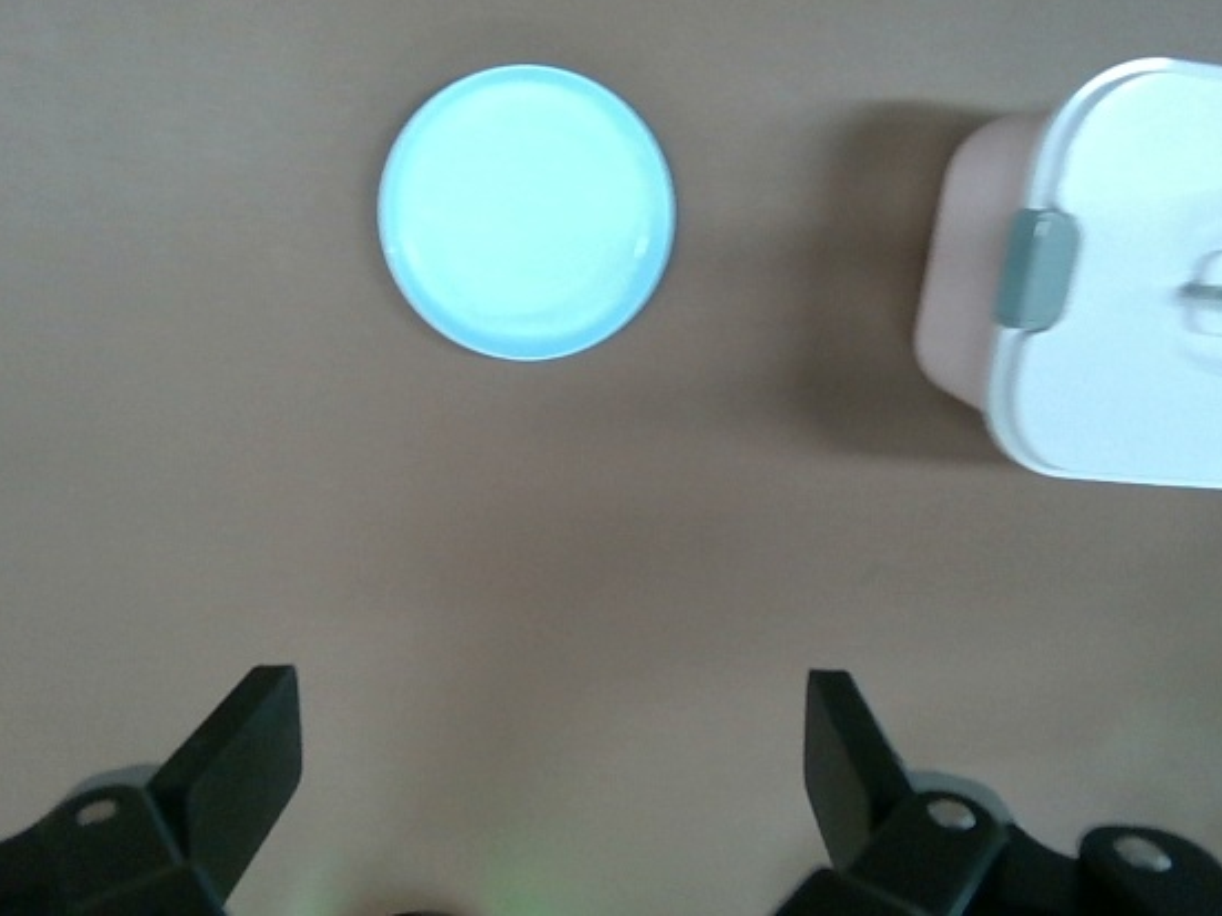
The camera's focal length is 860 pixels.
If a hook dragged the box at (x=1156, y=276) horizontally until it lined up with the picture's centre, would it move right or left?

left

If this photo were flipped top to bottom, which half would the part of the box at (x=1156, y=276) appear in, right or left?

right

